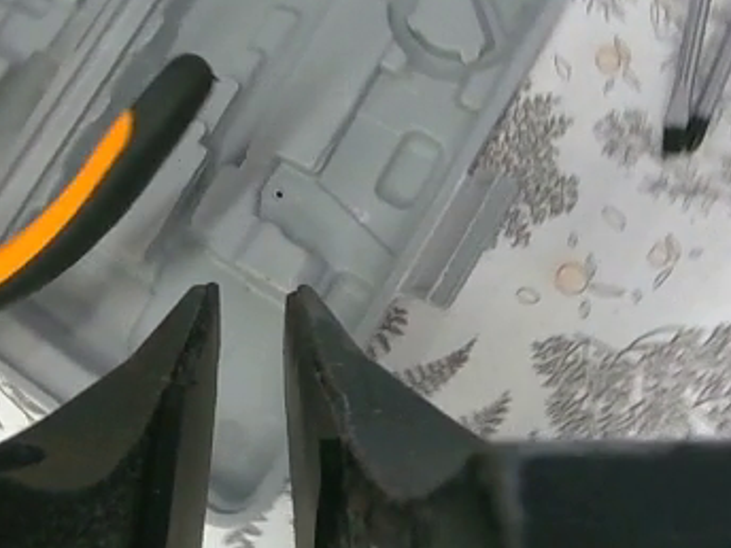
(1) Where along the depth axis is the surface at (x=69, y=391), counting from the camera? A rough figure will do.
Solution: Approx. 242 mm.
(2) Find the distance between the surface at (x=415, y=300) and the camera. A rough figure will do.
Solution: Approx. 259 mm.
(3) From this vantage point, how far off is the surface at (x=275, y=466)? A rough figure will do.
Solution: Approx. 238 mm.
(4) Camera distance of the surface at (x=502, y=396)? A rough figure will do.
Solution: Approx. 251 mm.
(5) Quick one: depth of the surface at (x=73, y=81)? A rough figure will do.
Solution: Approx. 273 mm.
